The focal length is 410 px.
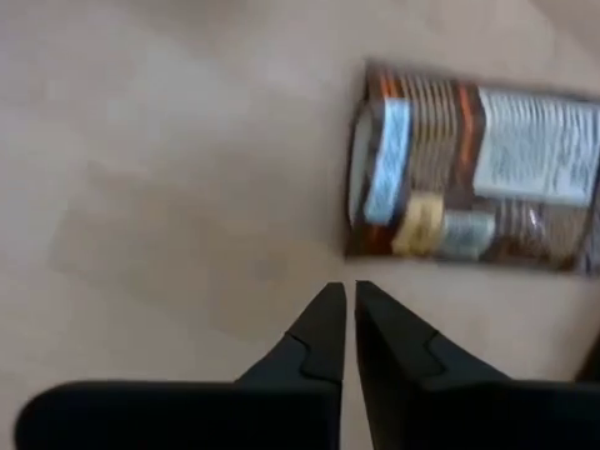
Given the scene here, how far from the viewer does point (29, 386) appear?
155mm

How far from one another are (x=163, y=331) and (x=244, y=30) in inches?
4.63

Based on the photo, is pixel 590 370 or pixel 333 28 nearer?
pixel 333 28

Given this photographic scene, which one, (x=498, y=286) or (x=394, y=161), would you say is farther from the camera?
(x=498, y=286)

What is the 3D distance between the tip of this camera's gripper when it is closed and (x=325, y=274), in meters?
0.056

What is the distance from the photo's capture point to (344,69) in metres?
0.154

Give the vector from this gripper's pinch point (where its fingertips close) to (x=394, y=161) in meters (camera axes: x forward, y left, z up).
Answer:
(0.032, -0.020, 0.041)

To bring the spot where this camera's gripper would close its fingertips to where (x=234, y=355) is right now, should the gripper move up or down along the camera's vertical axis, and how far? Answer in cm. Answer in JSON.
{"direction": "down", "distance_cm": 3.4}

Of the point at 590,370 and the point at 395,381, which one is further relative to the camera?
the point at 590,370

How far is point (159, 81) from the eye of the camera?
0.146 meters

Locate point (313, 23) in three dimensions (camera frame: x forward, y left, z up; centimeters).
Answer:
(15.0, -0.5, 7.5)

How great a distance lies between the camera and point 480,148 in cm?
15.1

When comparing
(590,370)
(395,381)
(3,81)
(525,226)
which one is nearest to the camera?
(395,381)

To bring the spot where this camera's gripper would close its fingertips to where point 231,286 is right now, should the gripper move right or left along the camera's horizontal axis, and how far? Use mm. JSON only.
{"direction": "left", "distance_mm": 40}

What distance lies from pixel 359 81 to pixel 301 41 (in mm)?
26

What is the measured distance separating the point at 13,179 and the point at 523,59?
200 mm

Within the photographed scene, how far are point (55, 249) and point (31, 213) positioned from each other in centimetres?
1.5

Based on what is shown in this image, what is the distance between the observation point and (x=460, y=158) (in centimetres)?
14.9

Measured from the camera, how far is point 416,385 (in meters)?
0.060

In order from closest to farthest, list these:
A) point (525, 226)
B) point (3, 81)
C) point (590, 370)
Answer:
point (3, 81) < point (525, 226) < point (590, 370)

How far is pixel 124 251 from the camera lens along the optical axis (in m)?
0.152

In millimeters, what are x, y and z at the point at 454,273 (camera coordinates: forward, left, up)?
(172, -66, -21)

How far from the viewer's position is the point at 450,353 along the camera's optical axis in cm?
6.6

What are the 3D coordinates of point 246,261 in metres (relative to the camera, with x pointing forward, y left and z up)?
(0.159, 0.021, -0.014)

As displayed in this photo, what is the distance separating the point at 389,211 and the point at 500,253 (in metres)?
0.056

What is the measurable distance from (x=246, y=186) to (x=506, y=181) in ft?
0.334

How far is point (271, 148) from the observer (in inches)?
6.08
